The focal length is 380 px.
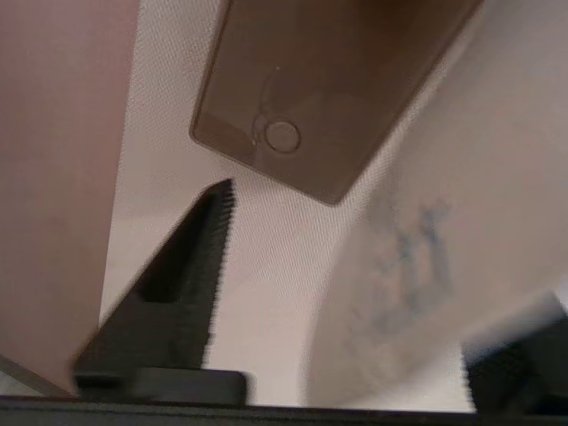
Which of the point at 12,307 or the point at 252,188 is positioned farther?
the point at 12,307

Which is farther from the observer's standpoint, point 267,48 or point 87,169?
point 87,169

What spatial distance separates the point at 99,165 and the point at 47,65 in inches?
3.41

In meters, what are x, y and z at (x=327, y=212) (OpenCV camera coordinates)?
(0.020, 0.000, 0.178)

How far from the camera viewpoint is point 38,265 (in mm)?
499

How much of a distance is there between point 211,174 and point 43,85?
0.21 m

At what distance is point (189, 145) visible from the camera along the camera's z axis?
18.0cm

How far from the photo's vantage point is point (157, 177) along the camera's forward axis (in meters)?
0.20

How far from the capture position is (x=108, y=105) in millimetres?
295

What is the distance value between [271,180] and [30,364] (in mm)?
839

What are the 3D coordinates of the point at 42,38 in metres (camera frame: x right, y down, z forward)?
(-0.174, -0.126, 0.277)

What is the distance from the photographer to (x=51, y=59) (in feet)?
0.94

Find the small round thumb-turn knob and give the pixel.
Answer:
(281,136)

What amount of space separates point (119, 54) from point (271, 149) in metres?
0.18

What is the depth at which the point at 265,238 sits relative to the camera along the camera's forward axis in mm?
201

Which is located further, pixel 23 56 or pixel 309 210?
pixel 23 56

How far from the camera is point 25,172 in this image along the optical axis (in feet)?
1.26

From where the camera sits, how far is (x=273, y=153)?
15.2 cm
